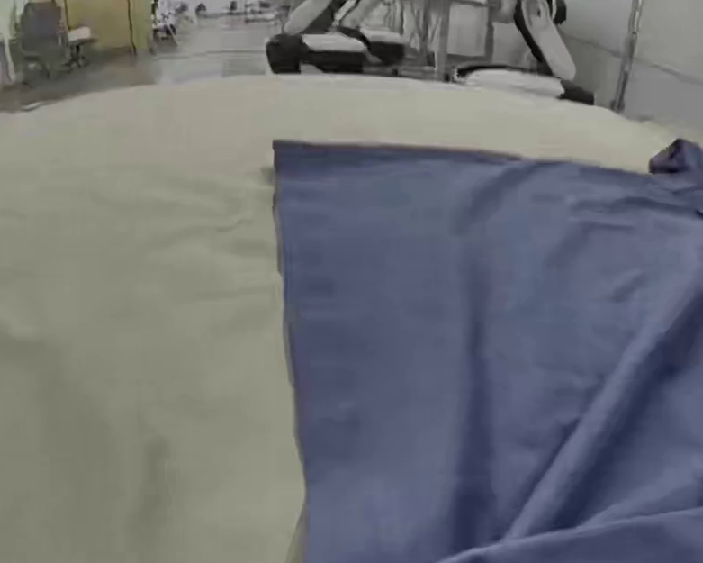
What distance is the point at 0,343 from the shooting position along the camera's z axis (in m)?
0.212

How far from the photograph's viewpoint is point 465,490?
0.486ft

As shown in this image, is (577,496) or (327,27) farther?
(327,27)

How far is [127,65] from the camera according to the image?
5806mm

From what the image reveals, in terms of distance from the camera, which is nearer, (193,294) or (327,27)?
(193,294)

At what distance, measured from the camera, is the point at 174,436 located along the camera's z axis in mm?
165

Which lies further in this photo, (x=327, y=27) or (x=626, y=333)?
(x=327, y=27)

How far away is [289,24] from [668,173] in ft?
11.728

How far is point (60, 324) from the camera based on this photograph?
225 mm

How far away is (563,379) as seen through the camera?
19.9 centimetres

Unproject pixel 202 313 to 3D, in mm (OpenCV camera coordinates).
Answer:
(-69, 13, 233)

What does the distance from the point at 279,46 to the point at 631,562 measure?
3.906 m

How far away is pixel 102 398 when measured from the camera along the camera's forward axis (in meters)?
0.180

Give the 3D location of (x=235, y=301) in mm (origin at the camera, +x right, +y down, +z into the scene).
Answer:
(-55, 8, 243)

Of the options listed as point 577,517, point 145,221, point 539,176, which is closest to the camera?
point 577,517

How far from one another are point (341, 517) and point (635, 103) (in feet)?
12.268

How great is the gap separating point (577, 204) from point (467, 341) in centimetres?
23.6

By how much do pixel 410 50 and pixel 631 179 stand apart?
469.5 centimetres

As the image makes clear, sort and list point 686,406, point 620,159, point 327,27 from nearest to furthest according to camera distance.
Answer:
point 686,406 → point 620,159 → point 327,27

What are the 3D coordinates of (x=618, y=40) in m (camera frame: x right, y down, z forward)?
(1.818, -1.790, 3.124)

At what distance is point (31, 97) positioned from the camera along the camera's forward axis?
4734 mm

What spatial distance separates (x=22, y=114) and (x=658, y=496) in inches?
42.70

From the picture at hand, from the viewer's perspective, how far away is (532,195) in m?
0.395
